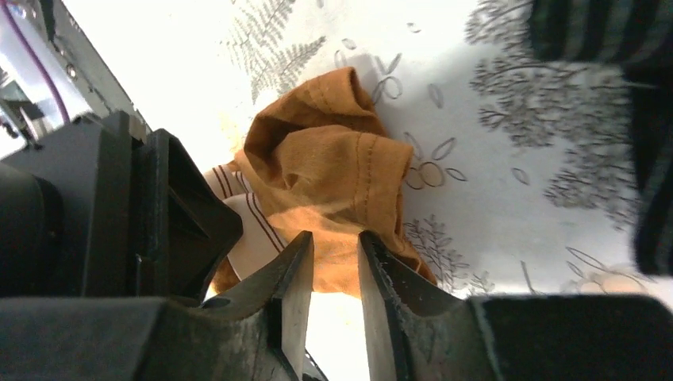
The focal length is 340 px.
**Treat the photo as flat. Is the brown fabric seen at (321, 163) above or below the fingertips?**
above

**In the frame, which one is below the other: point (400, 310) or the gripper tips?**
point (400, 310)

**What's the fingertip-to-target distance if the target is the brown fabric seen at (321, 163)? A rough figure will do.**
about 0.04 metres

